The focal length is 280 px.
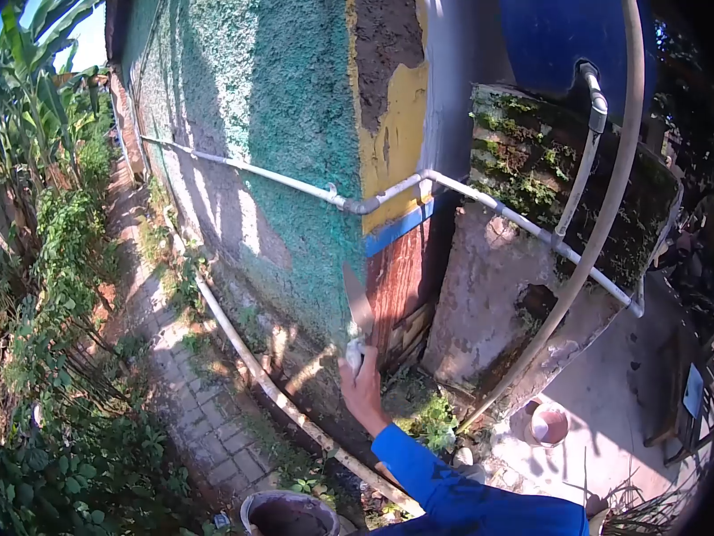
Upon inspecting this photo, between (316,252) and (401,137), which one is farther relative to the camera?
(316,252)

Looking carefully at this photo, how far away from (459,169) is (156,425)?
2107mm

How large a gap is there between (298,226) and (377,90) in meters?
0.508

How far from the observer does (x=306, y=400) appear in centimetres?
159.6

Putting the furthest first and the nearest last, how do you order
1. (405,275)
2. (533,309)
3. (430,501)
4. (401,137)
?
(405,275) → (533,309) → (401,137) → (430,501)

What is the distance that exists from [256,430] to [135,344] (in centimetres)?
132.8

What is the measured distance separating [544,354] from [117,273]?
375.7 centimetres

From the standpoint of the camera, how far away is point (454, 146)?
0.852m

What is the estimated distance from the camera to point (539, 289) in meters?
0.670

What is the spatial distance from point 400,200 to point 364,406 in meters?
0.520

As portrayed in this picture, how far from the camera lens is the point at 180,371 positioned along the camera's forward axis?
1575 millimetres

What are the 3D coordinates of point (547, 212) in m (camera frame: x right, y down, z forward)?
(0.461, -0.134, 0.539)

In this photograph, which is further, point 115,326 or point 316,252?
point 115,326

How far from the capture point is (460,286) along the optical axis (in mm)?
885

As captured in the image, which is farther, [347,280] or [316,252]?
[316,252]

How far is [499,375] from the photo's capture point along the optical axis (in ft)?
3.090

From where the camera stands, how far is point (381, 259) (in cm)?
78.2

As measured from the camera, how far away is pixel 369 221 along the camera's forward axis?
65.7 centimetres

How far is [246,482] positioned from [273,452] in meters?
0.241

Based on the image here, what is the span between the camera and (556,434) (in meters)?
0.905

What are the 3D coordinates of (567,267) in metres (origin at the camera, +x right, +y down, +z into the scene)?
(0.547, -0.003, 0.559)

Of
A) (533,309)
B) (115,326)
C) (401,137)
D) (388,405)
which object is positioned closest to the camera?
(401,137)

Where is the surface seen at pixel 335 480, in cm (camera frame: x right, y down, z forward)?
(-8.8, 111.8, 113.2)
